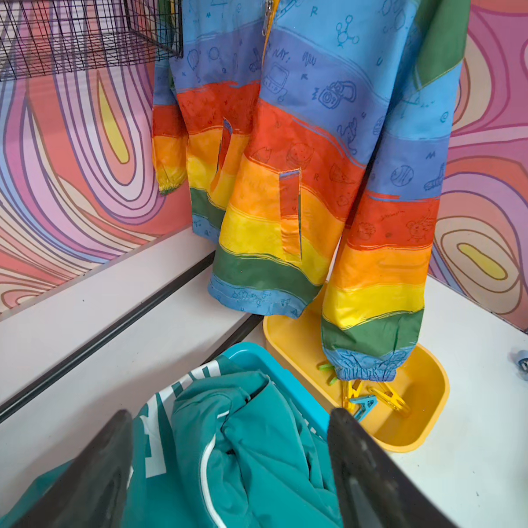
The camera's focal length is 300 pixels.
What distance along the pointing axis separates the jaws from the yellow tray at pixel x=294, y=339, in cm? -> ~33.3 centimetres.
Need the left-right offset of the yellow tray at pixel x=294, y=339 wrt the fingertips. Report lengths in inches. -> Right 4.4 inches.
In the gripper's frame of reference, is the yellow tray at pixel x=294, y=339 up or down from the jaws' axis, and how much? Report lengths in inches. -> Down 10.0 inches.
